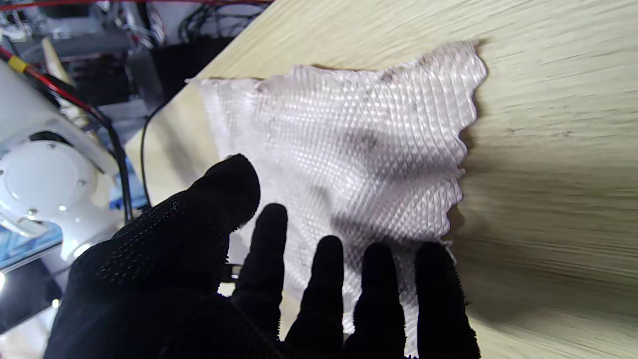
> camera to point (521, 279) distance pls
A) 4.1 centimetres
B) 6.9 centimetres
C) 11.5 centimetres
C
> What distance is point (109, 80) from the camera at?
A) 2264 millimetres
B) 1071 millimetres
A
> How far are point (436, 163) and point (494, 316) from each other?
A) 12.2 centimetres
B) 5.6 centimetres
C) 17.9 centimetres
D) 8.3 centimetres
D
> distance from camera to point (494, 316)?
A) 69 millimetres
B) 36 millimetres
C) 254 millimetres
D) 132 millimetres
D
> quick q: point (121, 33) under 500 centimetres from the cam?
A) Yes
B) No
A
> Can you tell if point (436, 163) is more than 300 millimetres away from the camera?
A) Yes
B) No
B
